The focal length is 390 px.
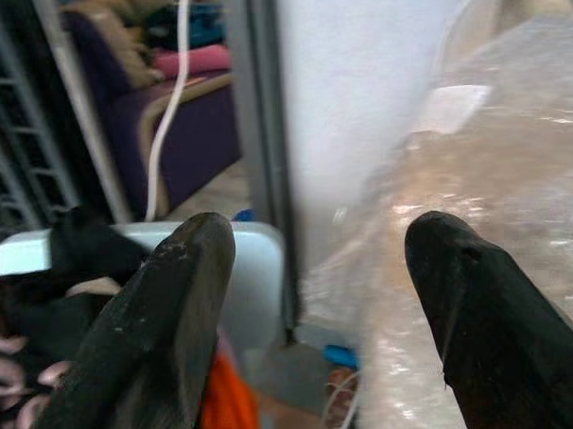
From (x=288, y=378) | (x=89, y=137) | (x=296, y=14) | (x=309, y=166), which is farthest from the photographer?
(x=89, y=137)

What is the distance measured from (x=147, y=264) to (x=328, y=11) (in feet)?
2.014

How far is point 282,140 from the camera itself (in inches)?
28.45

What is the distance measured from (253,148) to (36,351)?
52.1 centimetres

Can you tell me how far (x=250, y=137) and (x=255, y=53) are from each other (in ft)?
0.495

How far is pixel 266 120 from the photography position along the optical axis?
0.695 metres

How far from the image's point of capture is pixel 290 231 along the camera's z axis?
32.71 inches

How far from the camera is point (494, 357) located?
0.212 feet

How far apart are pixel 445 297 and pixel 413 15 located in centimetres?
56.4

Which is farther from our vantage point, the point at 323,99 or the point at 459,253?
the point at 323,99

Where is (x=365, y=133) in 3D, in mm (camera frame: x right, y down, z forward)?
(139, -143, 669)

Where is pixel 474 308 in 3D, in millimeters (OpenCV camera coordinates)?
(34, 17, 69)

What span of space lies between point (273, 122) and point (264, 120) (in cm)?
1.7

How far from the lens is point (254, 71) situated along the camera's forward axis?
0.643 metres

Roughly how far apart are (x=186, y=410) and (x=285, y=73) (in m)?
0.666

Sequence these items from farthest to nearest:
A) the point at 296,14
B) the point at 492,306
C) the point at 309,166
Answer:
1. the point at 309,166
2. the point at 296,14
3. the point at 492,306

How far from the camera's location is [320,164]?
74.2 centimetres

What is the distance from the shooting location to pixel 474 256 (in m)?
0.073

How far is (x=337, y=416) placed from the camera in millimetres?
840

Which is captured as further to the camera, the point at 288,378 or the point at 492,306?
the point at 288,378

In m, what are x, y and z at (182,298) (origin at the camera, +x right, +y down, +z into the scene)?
(-0.017, 0.014, 0.064)

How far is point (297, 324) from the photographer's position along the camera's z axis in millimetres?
975

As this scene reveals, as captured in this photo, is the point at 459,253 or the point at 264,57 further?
the point at 264,57
